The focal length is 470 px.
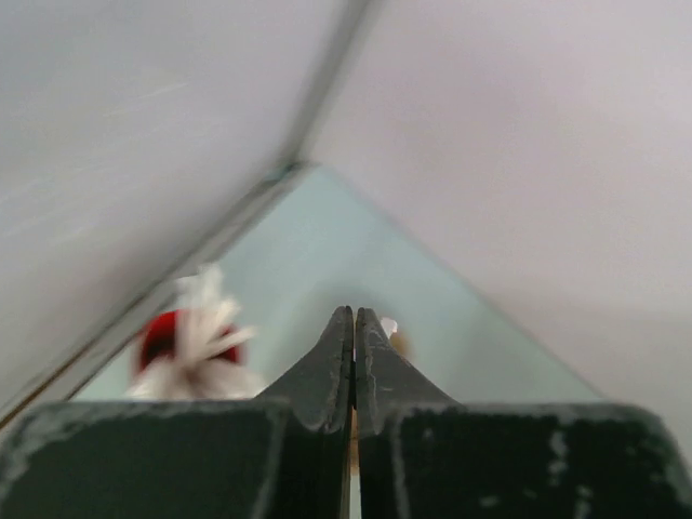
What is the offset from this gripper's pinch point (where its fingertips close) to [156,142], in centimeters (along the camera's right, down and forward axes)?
(-17.9, -12.8, 28.7)

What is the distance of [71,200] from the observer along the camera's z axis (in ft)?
1.271

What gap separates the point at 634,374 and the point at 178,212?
0.794 meters

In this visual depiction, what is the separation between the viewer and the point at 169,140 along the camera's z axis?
1.492 ft

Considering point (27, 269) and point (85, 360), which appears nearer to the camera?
point (27, 269)

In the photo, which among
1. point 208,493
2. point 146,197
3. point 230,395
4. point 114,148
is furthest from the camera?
point 146,197

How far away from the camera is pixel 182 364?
18.42 inches

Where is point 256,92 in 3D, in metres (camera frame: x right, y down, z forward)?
(-0.104, -0.195, 0.545)

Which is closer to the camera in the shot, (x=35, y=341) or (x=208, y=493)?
(x=208, y=493)

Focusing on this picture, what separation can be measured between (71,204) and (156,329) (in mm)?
146

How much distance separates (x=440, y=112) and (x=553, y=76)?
0.159 meters

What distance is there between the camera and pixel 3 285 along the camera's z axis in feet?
1.285

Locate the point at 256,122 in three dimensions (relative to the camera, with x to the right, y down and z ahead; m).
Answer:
(-0.117, -0.179, 0.613)

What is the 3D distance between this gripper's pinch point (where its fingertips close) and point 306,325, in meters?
0.570

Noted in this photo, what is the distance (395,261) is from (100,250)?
484 millimetres

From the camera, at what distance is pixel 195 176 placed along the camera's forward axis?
22.36 inches

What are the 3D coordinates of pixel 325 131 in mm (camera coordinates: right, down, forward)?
(-34, -218, 794)

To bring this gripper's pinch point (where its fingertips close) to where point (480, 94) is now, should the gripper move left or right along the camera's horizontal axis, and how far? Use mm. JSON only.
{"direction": "right", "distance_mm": 177}

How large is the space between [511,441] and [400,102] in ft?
2.297

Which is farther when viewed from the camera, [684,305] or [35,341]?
[684,305]

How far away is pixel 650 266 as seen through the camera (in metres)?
0.648

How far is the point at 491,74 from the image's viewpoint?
1.933ft

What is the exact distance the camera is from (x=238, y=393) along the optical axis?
451 mm

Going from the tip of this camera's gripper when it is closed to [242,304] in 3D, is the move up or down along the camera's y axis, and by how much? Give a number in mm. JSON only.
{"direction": "down", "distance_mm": 48}

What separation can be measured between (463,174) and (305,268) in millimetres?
289

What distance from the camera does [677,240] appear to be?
60.3 centimetres

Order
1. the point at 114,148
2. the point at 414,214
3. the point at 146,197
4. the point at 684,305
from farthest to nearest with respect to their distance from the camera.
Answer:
the point at 414,214 → the point at 684,305 → the point at 146,197 → the point at 114,148
